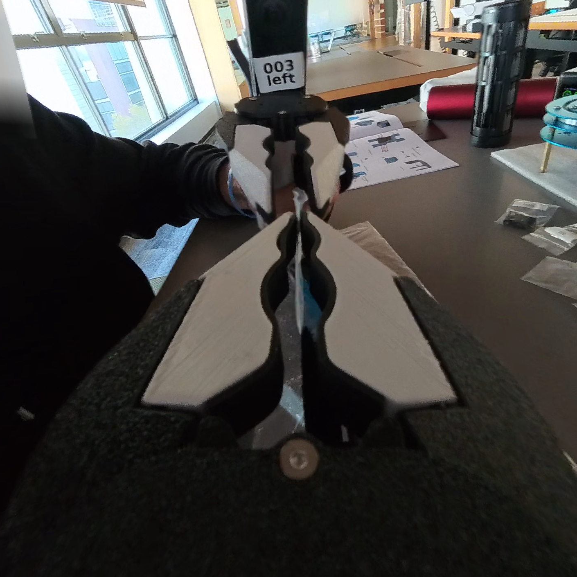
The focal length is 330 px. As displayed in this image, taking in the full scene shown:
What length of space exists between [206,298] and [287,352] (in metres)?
0.17

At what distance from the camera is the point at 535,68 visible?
8.680 ft

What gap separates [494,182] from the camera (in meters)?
0.38

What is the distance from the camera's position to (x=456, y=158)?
455mm

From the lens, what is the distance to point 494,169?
1.341 ft

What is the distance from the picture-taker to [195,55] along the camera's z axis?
4.17 meters

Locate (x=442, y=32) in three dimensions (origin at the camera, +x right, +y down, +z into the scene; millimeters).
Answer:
(1435, -2374, 2701)

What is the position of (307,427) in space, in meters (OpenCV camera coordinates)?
(0.012, 0.080, 0.206)

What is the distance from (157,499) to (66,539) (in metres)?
0.01

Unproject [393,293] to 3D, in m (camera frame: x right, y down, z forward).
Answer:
(0.029, 0.001, 0.090)

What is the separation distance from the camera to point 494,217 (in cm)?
33.0

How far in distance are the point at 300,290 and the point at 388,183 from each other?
0.34 metres

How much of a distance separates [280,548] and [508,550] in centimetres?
2.9

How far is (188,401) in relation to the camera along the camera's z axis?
68mm

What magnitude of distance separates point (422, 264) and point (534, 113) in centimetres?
45.0

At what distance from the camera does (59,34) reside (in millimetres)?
2227

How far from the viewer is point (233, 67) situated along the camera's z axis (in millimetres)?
4399
